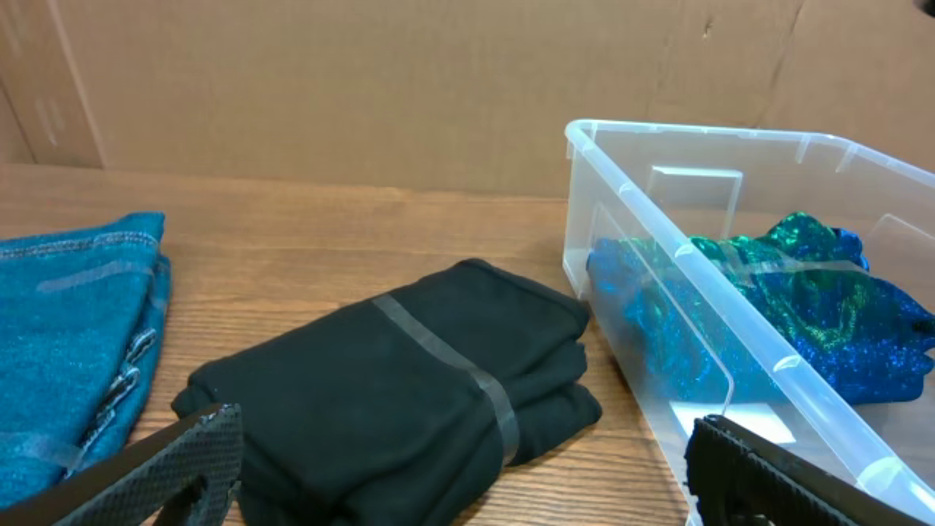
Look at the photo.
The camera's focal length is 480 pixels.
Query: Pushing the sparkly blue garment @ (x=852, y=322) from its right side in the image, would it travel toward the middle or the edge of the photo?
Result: the middle
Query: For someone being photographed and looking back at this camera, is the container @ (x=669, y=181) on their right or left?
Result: left
